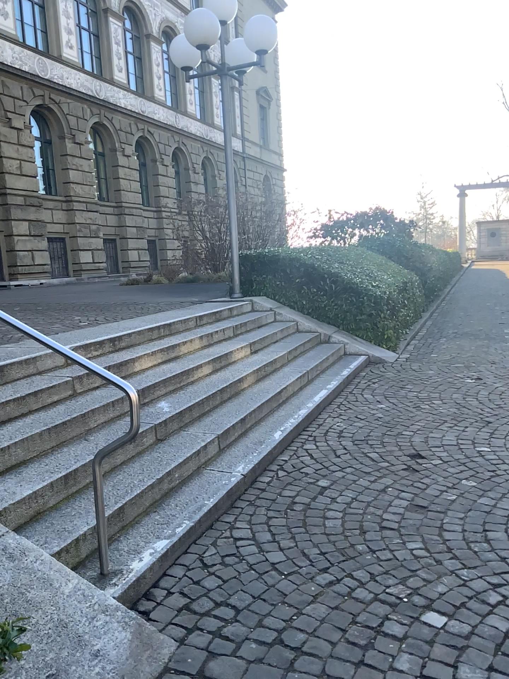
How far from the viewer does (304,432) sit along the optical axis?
4668 millimetres

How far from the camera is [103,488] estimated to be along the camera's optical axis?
124 inches

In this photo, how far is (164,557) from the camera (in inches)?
109

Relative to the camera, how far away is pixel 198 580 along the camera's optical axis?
104 inches

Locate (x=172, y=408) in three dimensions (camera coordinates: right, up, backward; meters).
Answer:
(-0.61, -0.58, -4.27)

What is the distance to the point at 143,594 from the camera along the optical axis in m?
2.53

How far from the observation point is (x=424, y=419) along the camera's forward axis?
4.91m

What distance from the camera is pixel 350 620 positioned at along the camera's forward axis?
7.64ft

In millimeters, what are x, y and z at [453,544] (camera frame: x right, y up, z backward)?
(1023, -1082, -2881)

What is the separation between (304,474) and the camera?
386cm

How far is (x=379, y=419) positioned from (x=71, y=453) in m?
2.74

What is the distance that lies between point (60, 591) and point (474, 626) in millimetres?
1672

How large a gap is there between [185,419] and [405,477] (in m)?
1.66

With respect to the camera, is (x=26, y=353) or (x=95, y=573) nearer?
(x=95, y=573)

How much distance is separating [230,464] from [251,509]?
0.53 meters

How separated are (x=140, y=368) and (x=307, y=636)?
2.91 m

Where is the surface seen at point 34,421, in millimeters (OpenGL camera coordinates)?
(-1359, -557, -3498)

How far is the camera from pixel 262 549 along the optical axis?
9.58ft

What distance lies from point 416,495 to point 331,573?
1027 millimetres
